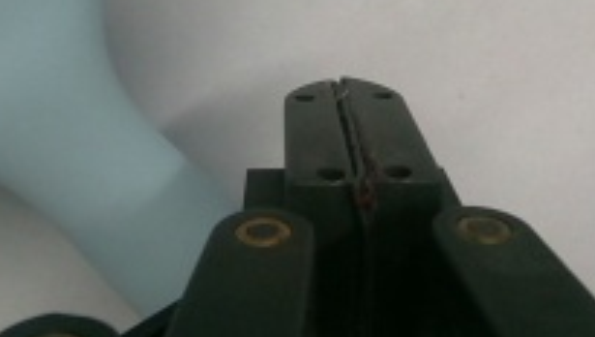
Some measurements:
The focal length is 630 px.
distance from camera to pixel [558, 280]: 6.5 cm
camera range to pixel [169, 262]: 10.7 cm
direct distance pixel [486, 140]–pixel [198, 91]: 5.8 cm
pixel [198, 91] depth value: 12.0 cm
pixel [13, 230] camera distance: 11.6 cm
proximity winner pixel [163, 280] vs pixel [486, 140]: pixel [163, 280]
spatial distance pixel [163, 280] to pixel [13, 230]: 3.2 cm
